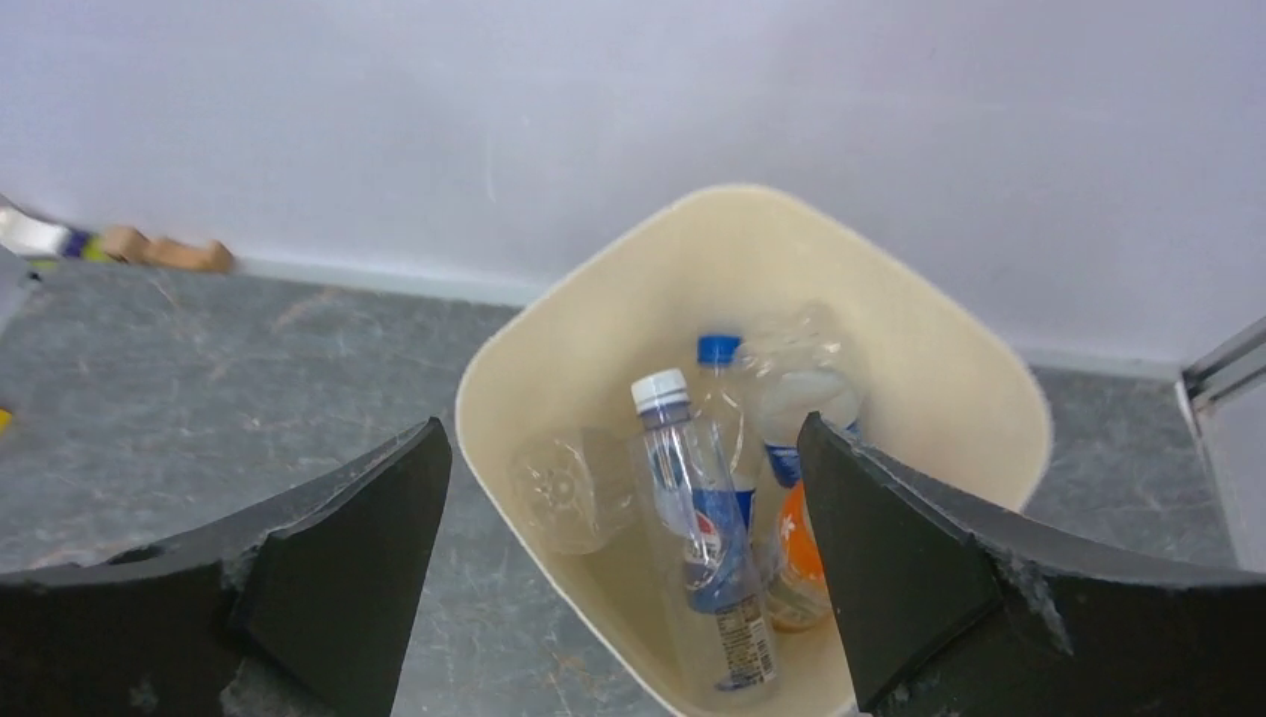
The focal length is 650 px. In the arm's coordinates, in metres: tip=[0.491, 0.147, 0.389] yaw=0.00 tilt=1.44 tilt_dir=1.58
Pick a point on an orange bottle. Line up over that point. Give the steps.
Orange bottle: at (797, 563)
Spot straight below the gripper: (653, 655)
Gap right in the picture ≈ 0.078 m
Gap up in the picture ≈ 0.021 m
Picture right, in the arm's axes = (cos(yaw), sin(yaw)) = (cos(0.00), sin(0.00)) = (1.000, 0.000)
Picture up, in the arm's axes = (-sin(yaw), cos(yaw)) = (0.000, 1.000)
Move = gap right × picture right + gap up × picture up = 0.078 × (1.000, 0.000) + 0.021 × (0.000, 1.000) = (0.078, 0.021) m
New position = tip + move = (0.491, 0.147) + (0.078, 0.021) = (0.569, 0.168) m
Distance to move = √(0.078² + 0.021²) = 0.081 m
Already lined up (within 0.02 m)? 0.081 ≥ 0.02, so no
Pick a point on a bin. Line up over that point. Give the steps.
Bin: at (741, 253)
Spot straight below the gripper: (653, 655)
Gap right in the picture ≈ 0.053 m
Gap up in the picture ≈ 0.159 m
Picture right, in the arm's axes = (cos(yaw), sin(yaw)) = (cos(0.00), sin(0.00)) = (1.000, 0.000)
Picture up, in the arm's axes = (-sin(yaw), cos(yaw)) = (0.000, 1.000)
Move = gap right × picture right + gap up × picture up = 0.053 × (1.000, 0.000) + 0.159 × (0.000, 1.000) = (0.053, 0.159) m
New position = tip + move = (0.491, 0.147) + (0.053, 0.159) = (0.544, 0.306) m
Distance to move = √(0.053² + 0.159²) = 0.168 m
Already lined up (within 0.02 m)? 0.168 ≥ 0.02, so no
